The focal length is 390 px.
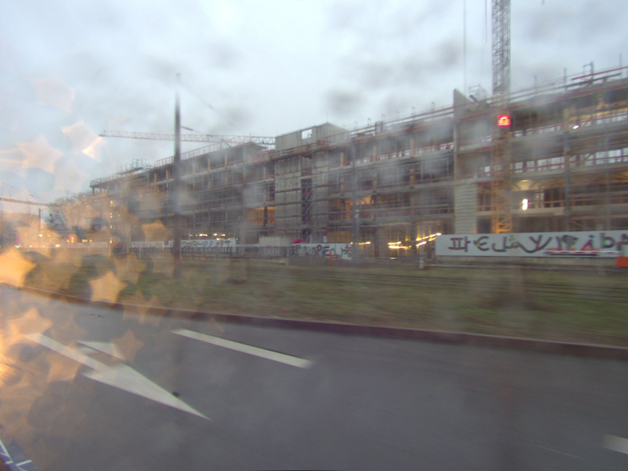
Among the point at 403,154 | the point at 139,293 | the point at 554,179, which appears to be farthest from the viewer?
the point at 403,154

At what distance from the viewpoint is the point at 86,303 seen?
31.1ft

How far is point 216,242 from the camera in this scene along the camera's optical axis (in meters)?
63.2

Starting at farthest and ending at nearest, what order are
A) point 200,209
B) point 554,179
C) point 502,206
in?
point 200,209, point 502,206, point 554,179

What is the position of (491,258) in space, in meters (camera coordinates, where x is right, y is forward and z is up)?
(16.37, 36.60, -2.00)

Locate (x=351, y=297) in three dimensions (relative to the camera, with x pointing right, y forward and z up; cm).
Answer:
(111, 1165, -178)

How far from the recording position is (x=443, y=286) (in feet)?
51.6

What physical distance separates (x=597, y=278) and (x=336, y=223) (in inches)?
1522

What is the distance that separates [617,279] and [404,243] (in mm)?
29265

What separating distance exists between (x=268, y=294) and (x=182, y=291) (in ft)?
8.61

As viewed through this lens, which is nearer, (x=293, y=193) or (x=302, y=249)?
(x=302, y=249)

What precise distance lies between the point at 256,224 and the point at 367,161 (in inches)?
867

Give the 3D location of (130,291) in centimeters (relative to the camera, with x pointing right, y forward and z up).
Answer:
(-557, 1175, -164)

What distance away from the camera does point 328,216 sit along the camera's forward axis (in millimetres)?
56062

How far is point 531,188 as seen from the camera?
4550cm

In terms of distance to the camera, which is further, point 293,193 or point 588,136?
point 293,193

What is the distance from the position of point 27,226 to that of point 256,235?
40409 mm

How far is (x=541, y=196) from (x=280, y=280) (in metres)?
38.2

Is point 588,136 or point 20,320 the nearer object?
point 20,320

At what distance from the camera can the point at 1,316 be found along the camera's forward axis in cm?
824

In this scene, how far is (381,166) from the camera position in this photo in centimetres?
5165

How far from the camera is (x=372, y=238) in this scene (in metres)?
54.1

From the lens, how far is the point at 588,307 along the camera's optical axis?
10.1 metres
